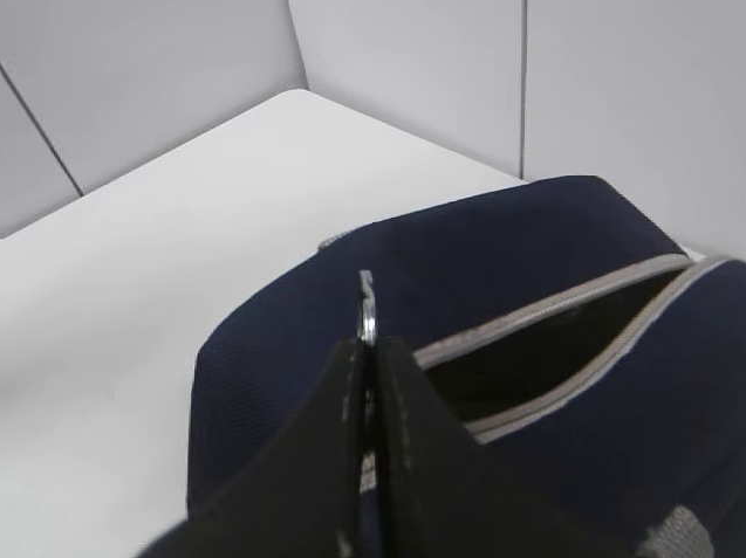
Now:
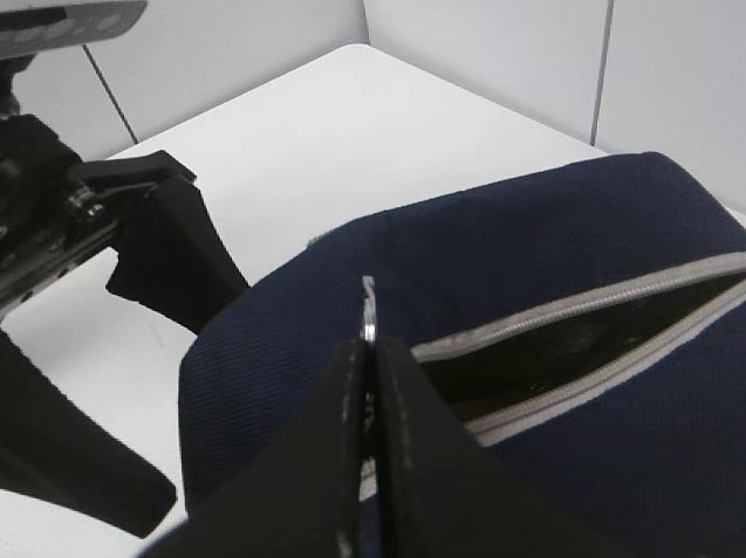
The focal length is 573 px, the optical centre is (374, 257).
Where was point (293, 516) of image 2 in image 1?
on the gripper
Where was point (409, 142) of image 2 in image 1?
[350, 181]
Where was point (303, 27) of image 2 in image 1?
[243, 76]
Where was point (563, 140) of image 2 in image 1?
[494, 175]
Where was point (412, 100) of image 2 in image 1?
[352, 141]
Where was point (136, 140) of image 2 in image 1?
[81, 192]
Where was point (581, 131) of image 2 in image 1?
[510, 164]
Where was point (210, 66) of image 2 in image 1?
[151, 117]
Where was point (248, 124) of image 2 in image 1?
[193, 171]
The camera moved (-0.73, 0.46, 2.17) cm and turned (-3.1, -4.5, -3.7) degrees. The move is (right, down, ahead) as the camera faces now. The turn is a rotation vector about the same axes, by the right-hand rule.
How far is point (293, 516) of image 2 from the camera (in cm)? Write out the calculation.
In image 1: it moves with the camera, so can't triangulate
Depth by eye ≈ 6.2 cm
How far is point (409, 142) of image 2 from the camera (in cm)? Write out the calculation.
In image 1: (350, 181)
Lens distortion: small
With the camera's turn undone = (350, 181) rotated by (3.1, 4.5, 3.7) degrees = (401, 149)
Shift in x = 401 - 409 = -8 px, too small to triangulate
Depth by eye ≈ 63.7 cm
